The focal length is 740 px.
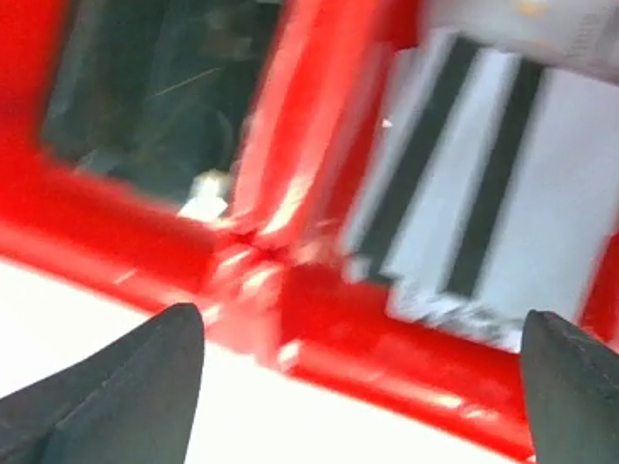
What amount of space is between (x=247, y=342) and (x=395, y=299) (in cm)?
6.3

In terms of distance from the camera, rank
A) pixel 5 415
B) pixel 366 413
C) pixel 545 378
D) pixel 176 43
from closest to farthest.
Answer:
pixel 5 415, pixel 545 378, pixel 176 43, pixel 366 413

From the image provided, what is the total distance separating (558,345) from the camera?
0.116 m

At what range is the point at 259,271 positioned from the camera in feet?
0.676

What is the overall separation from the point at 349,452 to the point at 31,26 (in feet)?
0.649

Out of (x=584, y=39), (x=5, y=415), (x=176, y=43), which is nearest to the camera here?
(x=5, y=415)

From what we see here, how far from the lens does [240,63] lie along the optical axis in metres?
0.263

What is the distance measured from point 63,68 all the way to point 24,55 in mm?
13

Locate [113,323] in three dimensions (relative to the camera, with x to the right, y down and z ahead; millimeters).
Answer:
(-79, 37, 310)

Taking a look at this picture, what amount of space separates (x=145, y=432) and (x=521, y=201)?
0.566ft

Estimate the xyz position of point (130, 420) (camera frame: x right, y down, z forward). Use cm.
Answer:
(-2.5, 2.6, 10.5)

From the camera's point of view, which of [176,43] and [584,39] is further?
[176,43]

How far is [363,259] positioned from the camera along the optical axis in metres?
0.266

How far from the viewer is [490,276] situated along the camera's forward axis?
0.255m

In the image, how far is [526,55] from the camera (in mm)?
242

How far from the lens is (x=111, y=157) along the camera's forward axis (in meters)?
0.274

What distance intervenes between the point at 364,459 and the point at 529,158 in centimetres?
13.8

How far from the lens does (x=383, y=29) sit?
0.248m

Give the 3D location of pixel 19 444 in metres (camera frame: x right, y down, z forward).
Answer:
(-0.030, 0.022, 0.080)

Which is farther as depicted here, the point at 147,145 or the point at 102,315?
the point at 102,315

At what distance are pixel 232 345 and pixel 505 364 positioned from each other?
9.6cm

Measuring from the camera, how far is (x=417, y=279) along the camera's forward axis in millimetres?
262

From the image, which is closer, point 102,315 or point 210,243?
point 210,243
